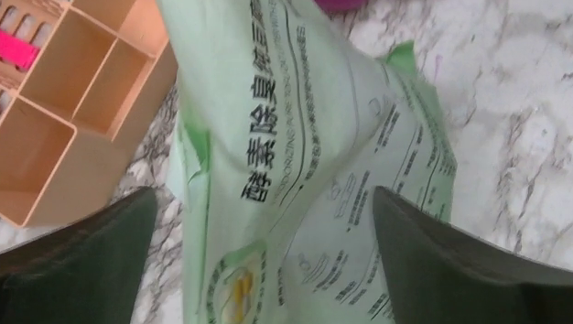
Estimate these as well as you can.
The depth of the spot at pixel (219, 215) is 15 cm.
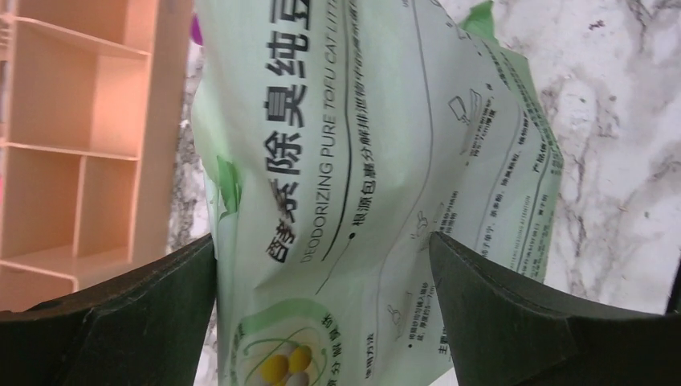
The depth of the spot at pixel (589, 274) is 26 cm.
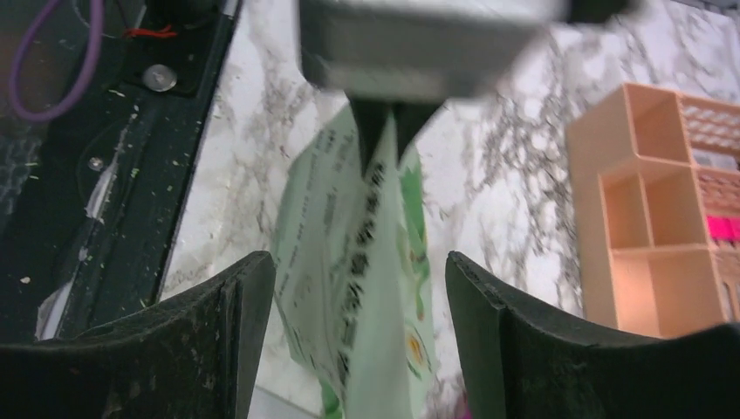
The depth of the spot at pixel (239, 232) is 35 cm.
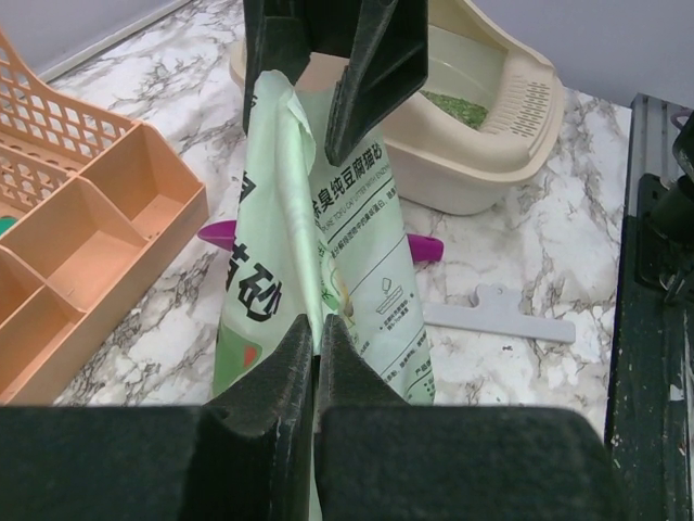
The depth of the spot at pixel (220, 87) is 62 cm.
